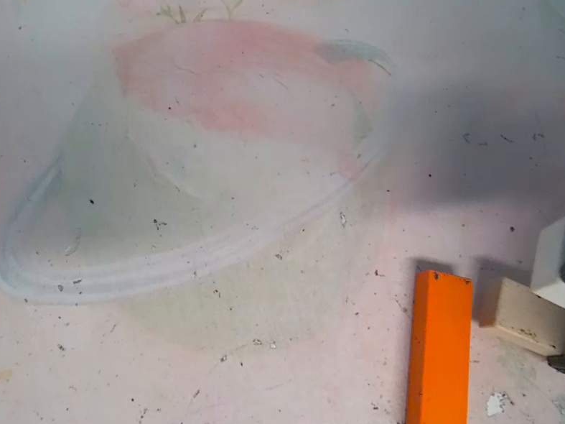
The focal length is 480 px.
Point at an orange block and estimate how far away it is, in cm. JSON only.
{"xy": [443, 298], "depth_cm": 27.8}
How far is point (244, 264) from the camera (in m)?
0.278
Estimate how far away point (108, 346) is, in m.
0.257
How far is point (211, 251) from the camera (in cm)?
27.6
